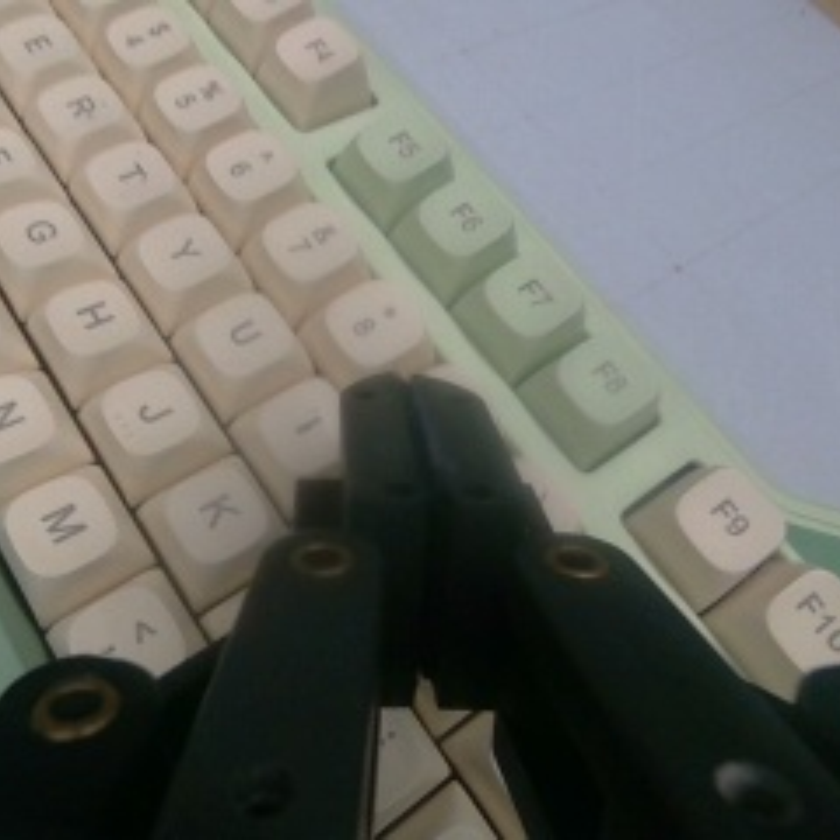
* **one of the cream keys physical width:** 1.6 centimetres
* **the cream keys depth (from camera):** 12.0 centimetres
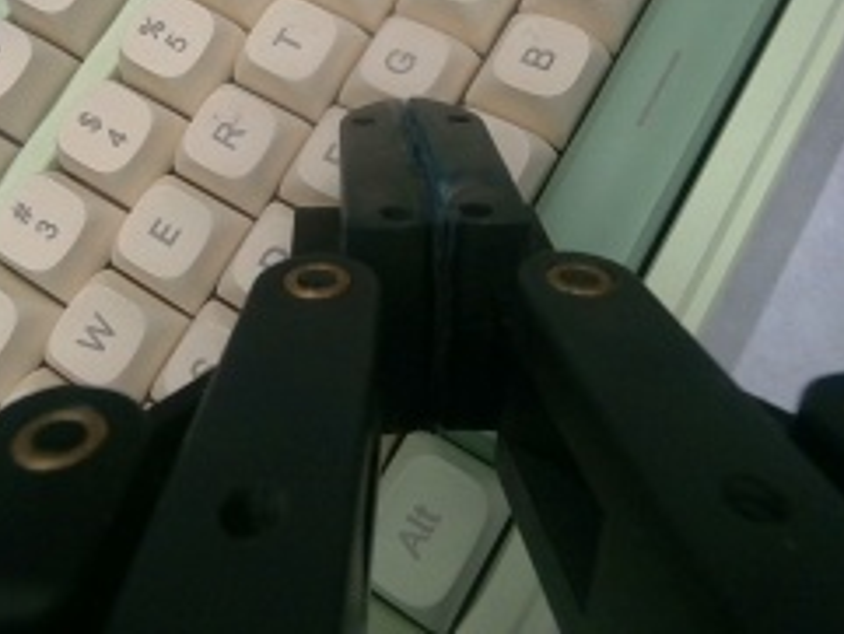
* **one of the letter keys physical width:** 1.9 centimetres
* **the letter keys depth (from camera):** 14.5 centimetres
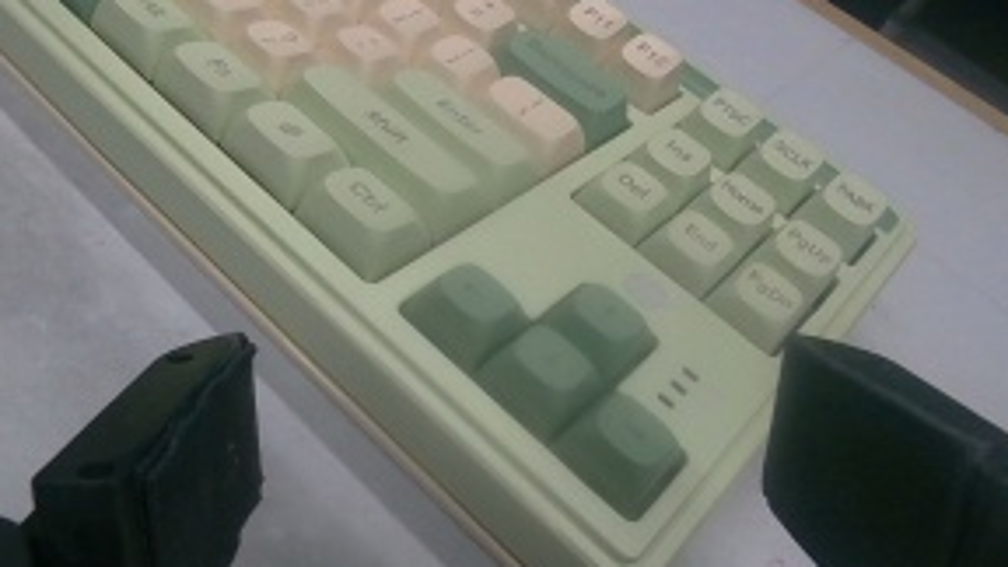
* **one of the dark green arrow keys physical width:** 1.6 centimetres
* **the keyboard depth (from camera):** 12.8 centimetres
